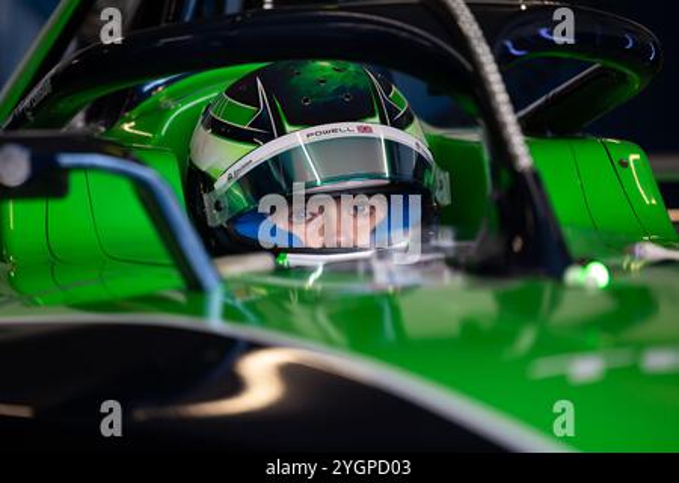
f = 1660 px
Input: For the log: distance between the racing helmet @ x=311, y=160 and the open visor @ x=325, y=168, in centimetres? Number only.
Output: 1.7
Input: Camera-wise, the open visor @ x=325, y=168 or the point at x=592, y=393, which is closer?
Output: point at x=592, y=393
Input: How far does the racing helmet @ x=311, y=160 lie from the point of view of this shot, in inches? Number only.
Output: 69.1
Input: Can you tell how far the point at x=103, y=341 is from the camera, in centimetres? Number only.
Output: 121.1
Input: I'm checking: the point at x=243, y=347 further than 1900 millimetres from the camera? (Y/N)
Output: N
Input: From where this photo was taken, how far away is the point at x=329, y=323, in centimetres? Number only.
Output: 121.8
